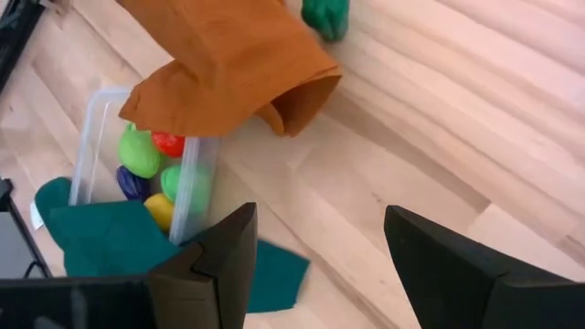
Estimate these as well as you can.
The horizontal and vertical correction to target the green cloth at pixel x=101, y=232 is 21.4 cm left and 11.8 cm down.
Before approaching the orange cloth at pixel x=228, y=55, the arm must first move 4.3 cm left and 5.7 cm up.
The produce at pixel x=150, y=164 appears at a camera distance of 34.9 cm.
Moving straight along its axis, the tool tip reaches the level of the tupperware at pixel x=91, y=137 after 25.1 cm.
For the fingers to line up with the tupperware at pixel x=91, y=137, the hand should shift 25.6 cm left.
The produce at pixel x=150, y=164 lies to the gripper's left.
